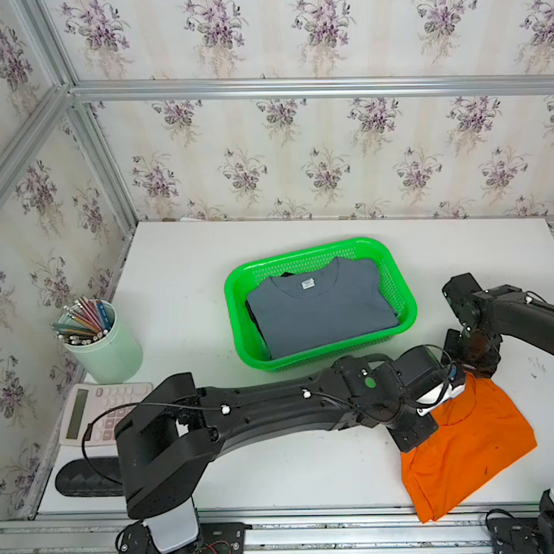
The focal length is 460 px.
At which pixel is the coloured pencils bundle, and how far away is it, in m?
(88, 321), 0.883 m
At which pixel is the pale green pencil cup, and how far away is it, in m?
(92, 330), 0.892 m
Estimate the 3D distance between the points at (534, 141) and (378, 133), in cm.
38.0
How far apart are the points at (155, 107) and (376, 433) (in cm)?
84.6
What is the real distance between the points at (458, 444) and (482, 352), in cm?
17.6
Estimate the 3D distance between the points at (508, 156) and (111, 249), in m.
1.032
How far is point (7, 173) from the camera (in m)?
0.759
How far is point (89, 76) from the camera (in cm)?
96.2
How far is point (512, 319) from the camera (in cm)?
65.9
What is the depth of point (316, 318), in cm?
101.1
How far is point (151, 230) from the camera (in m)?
1.243
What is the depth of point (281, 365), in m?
0.872
